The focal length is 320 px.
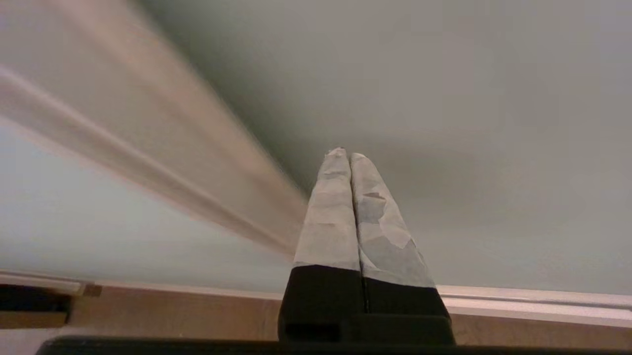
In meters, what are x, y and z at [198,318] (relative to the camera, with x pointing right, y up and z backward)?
(-0.335, -0.391, -0.883)

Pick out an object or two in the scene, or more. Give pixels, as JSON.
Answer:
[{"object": "door panel", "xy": [469, 123]}, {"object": "beige upright frame strip", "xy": [148, 163]}]

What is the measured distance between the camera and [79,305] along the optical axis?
3.238 feet

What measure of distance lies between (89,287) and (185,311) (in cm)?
34.8

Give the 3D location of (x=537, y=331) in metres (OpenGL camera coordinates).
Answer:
(0.488, -0.341, -0.701)

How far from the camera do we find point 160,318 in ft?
2.98

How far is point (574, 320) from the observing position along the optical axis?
64.9 centimetres

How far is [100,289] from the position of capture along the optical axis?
994mm

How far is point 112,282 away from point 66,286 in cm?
13.7

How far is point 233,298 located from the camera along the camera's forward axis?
883 mm

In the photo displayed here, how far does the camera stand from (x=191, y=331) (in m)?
0.86

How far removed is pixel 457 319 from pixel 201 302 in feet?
2.21

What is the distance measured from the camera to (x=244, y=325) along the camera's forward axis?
2.777 feet

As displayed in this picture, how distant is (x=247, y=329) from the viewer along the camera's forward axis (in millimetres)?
840
